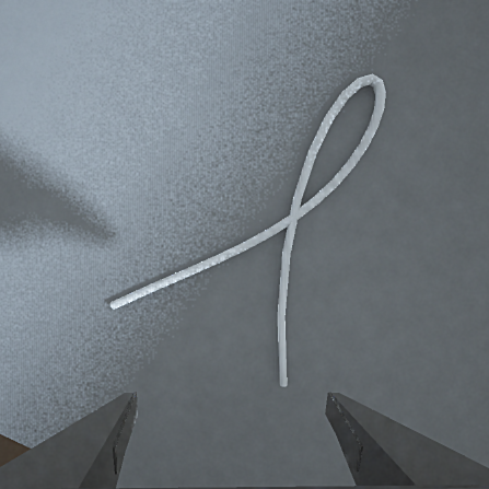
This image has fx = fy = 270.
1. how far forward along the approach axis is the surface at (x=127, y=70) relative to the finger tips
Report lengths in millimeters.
Around 109 mm to go.
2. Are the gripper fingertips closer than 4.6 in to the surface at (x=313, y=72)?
No.
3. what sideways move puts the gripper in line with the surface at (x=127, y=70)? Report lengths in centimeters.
Estimate: 6.2 cm to the left.
